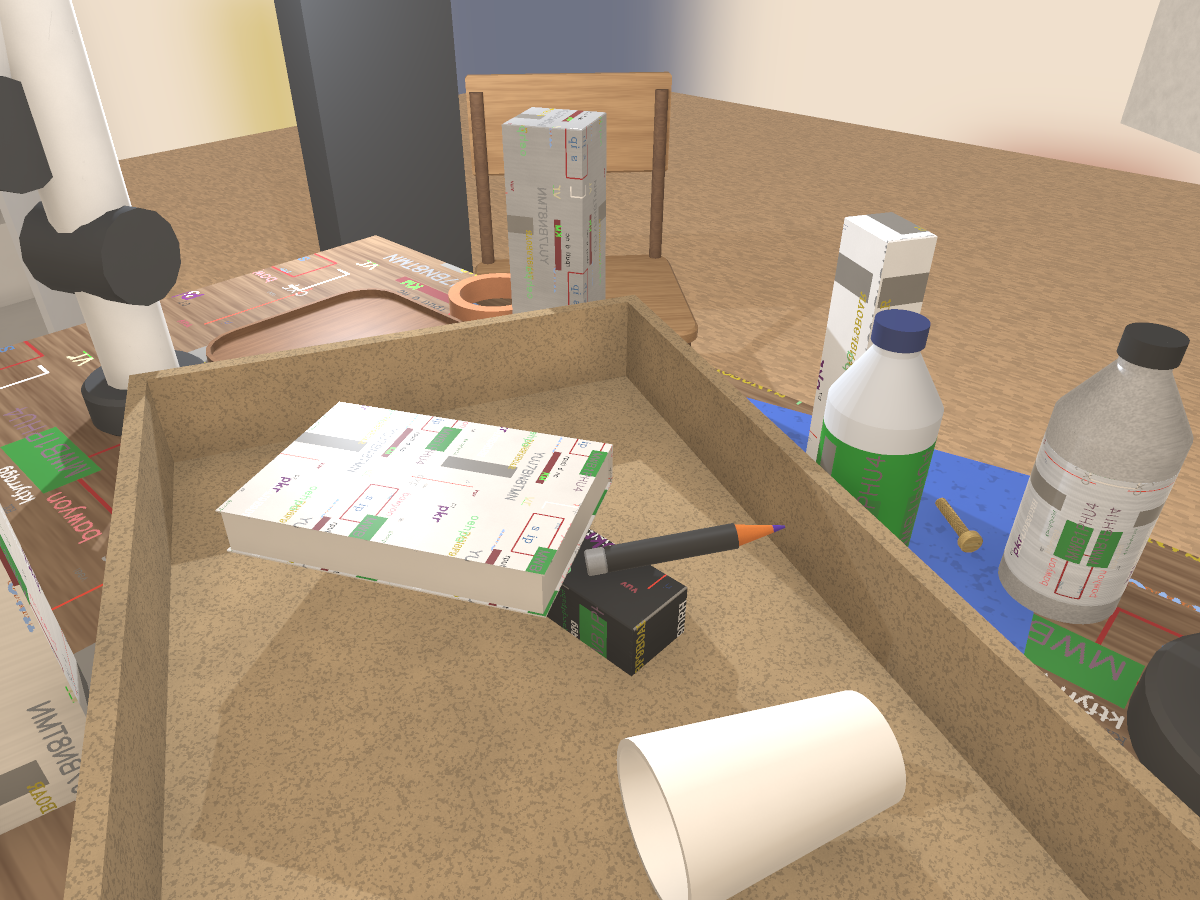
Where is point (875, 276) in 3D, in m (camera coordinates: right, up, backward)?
(0.173, 0.109, -0.534)

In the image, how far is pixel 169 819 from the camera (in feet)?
1.321

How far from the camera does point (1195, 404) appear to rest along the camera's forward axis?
2310mm

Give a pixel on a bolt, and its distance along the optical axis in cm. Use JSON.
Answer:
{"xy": [965, 536], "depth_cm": 56.4}

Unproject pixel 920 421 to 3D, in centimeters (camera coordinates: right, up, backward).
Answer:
(18.0, 1.6, -47.8)

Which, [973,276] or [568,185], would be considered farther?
[973,276]

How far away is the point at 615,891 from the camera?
0.374m

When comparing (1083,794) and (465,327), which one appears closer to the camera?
(1083,794)

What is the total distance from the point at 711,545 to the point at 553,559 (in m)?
0.092

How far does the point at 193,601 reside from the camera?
52.5 cm

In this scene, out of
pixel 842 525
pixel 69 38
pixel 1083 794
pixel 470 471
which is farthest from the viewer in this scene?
pixel 69 38

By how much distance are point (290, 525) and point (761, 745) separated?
0.281 m

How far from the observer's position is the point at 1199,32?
444.6 centimetres

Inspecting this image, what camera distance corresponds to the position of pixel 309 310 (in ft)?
2.889

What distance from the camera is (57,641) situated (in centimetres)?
39.9

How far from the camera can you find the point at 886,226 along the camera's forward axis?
1.770 feet

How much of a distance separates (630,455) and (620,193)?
342.1 centimetres

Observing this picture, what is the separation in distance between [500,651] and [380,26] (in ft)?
4.508
